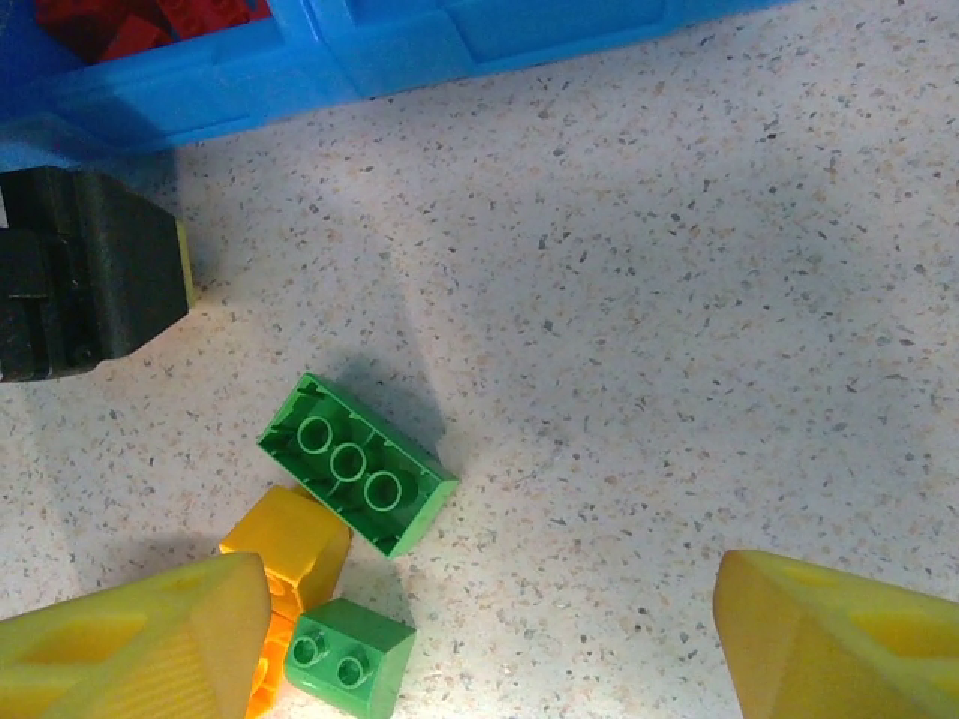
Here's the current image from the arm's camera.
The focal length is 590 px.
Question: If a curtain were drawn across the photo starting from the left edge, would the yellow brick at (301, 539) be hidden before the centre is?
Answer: yes

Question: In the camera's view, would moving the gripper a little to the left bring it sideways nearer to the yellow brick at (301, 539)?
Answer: yes

